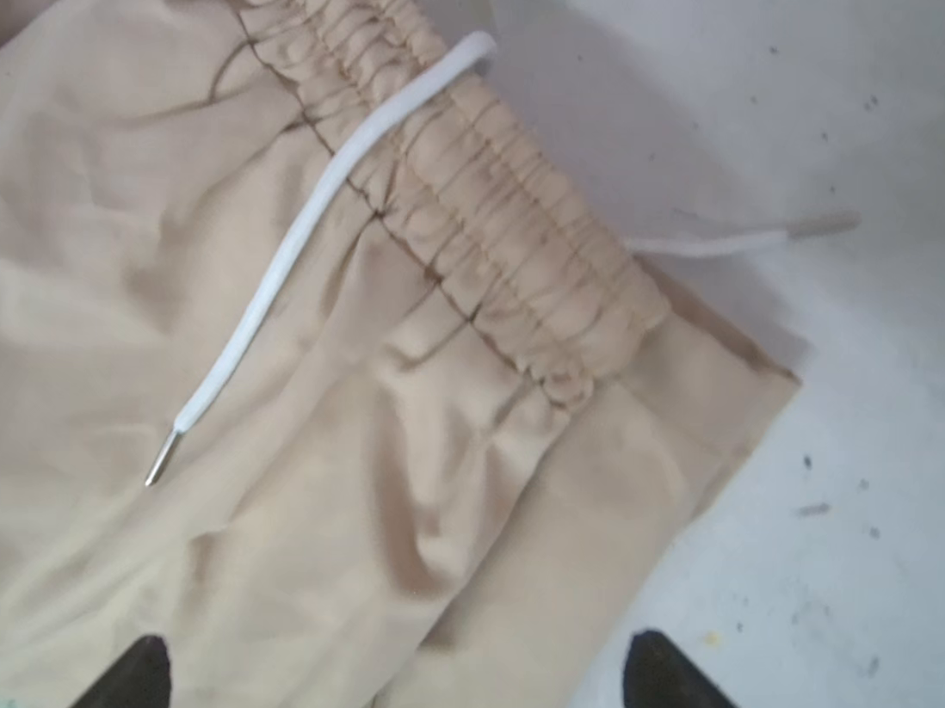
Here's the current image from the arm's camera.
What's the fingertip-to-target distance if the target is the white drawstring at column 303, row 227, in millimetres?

102

